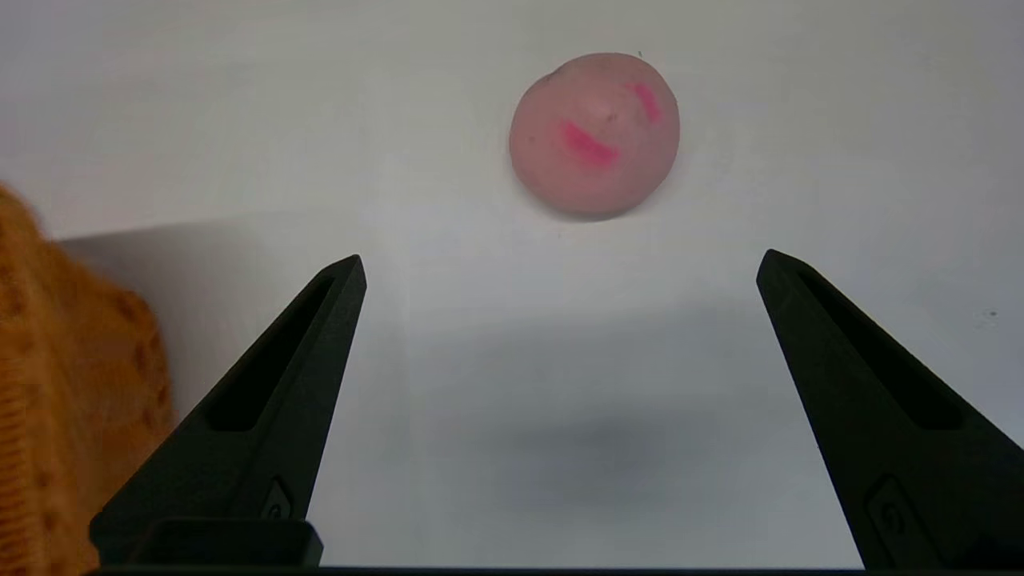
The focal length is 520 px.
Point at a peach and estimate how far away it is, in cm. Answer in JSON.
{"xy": [594, 133], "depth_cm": 18.9}
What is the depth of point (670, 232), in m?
0.231
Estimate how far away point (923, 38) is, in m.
0.231
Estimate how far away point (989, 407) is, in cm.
22.6
